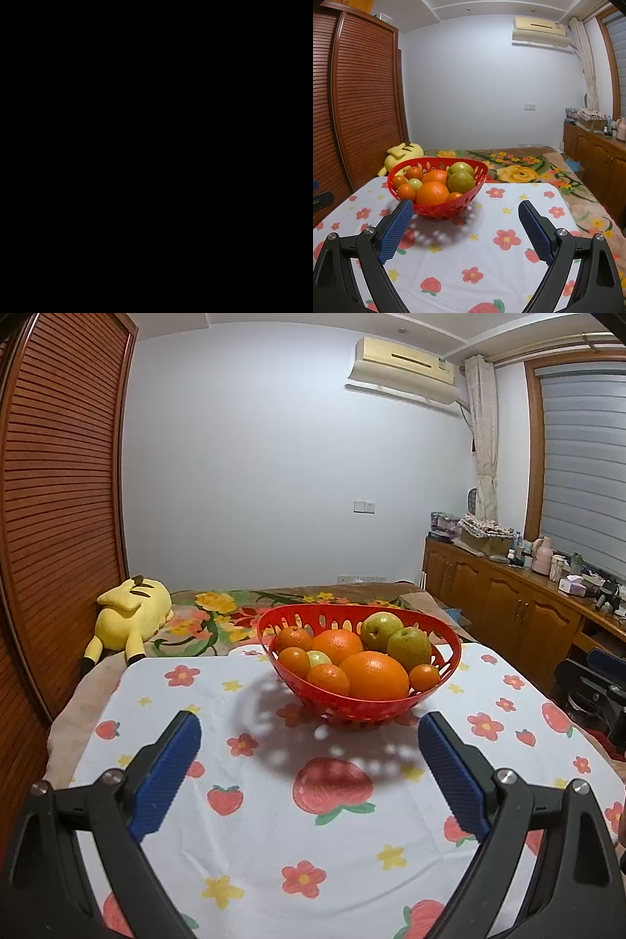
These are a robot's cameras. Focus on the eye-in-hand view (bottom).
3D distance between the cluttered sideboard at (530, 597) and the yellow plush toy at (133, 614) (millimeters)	1849
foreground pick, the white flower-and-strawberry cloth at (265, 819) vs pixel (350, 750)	white flower-and-strawberry cloth at (265, 819)
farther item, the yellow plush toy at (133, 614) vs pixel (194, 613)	pixel (194, 613)
